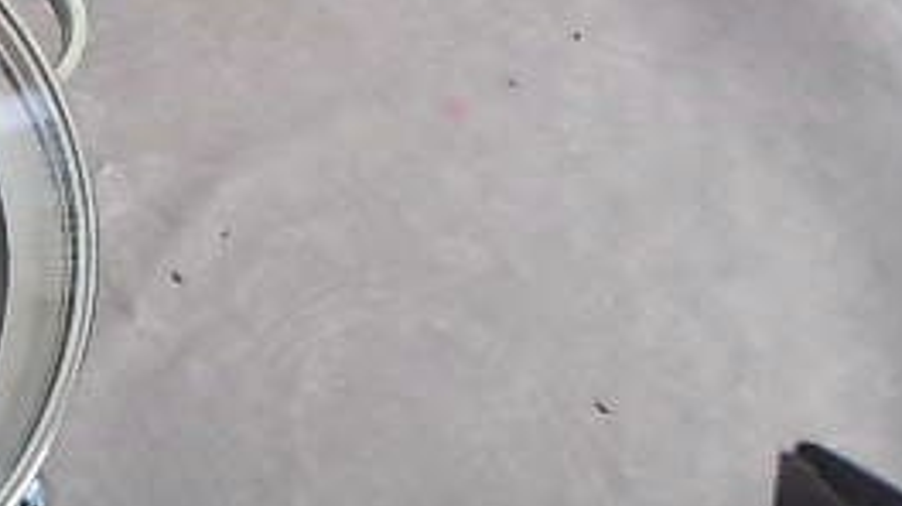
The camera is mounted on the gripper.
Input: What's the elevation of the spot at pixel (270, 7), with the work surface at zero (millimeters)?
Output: 0 millimeters
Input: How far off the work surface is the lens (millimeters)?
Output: 432 millimeters
